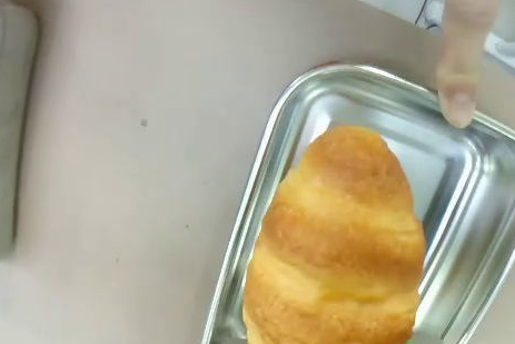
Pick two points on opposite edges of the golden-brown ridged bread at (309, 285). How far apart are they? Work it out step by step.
Actual size ≈ 4.8 cm
Edge pixels: (245, 279), (419, 297)
Size in the image = √((419 - 245)² + (297 - 279)²) = 175 px
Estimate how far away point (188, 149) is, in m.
0.20
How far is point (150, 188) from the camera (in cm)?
21.1
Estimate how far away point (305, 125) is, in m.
0.20
